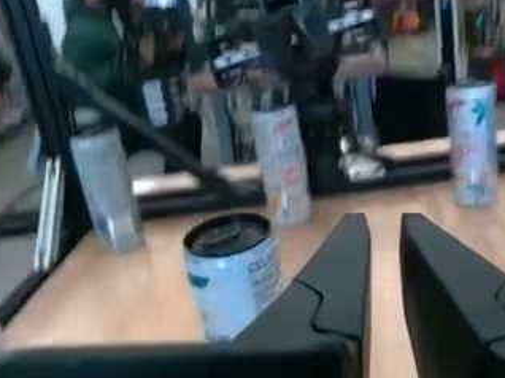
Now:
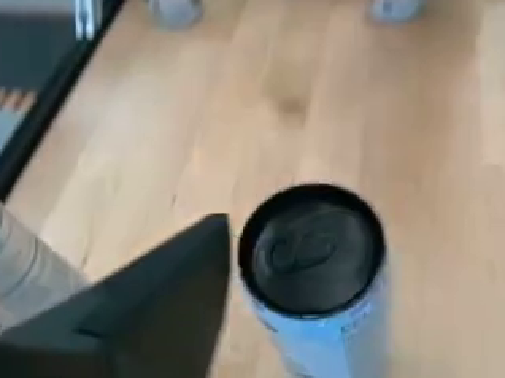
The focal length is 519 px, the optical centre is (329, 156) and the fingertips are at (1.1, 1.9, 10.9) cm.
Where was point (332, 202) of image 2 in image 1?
[240, 218]
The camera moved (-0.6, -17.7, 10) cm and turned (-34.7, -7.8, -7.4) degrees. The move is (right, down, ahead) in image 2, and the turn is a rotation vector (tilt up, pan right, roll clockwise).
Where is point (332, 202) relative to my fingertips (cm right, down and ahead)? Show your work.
In image 1: (240, 218)
Lens distortion: small
Corrected for the turn = (240, 218) rotated by (34.7, 7.8, 7.4) degrees = (321, -126)
Shift in y = -126 - 202 = -328 px
Pixels from centre = -126 - 156 = -282 px
Depth = (focal length * move down - pixels from centre * move ahead) / shift = (519 * (-17.7) - (-282) * 10) / (-328) = (-9186.3 - (-2820)) / (-328) = -6366.3 / (-328) = 19.4 cm
Right of the camera = (x - centre x) * depth / focal length = (332 - 329) * 19.4 / 519 = 0.1 cm
Down from the camera = (y - centre y) * depth / focal length = (202 - 156) * 19.4 / 519 = 1.7 cm
Offset = (right, down, depth) - fingertips = (0.1, 1.7, 19.4) - (1.1, 1.9, 10.9) = (-1.0, -0.2, 8.5) cm
Is that point where the fingertips would close? no
